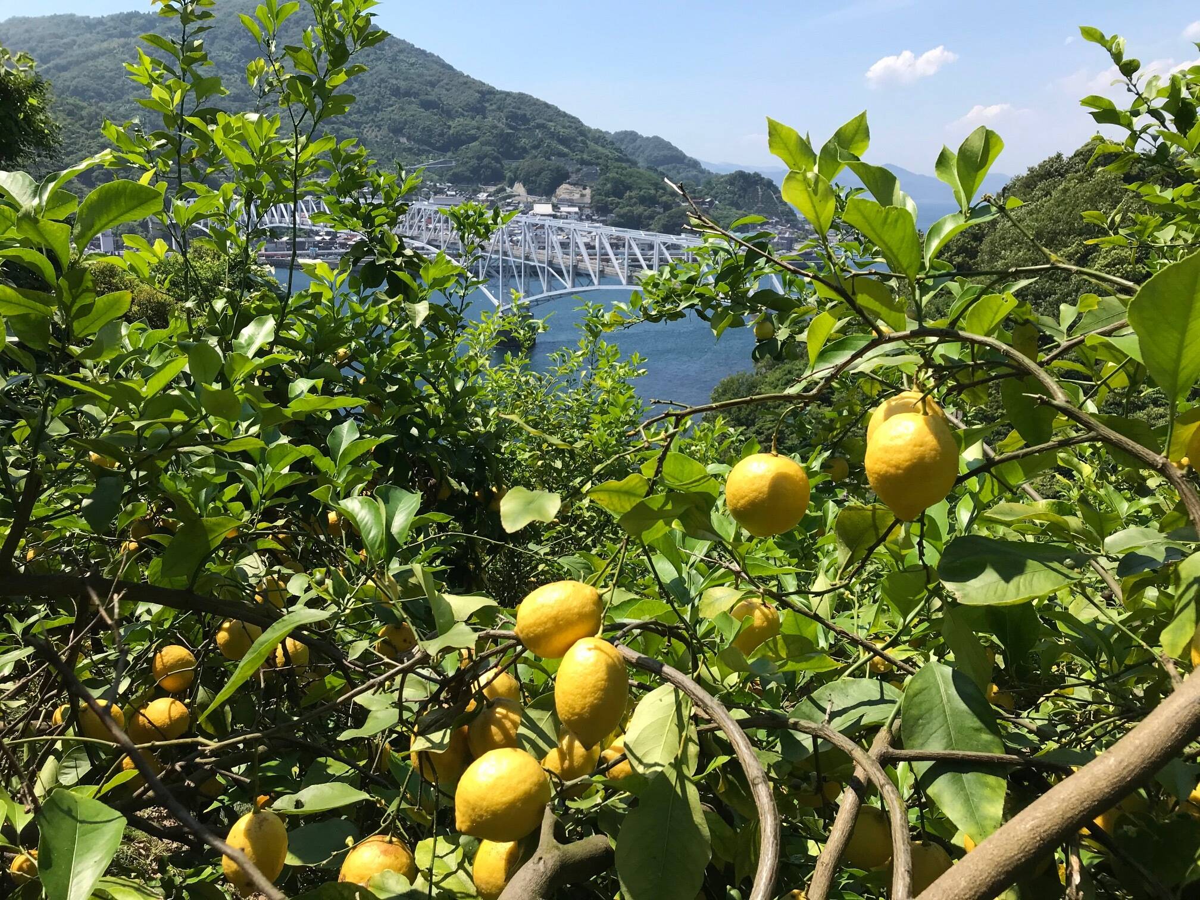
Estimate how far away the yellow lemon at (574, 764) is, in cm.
67.0
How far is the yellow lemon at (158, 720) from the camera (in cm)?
99.3
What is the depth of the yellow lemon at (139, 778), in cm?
96.9
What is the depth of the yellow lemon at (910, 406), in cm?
60.3
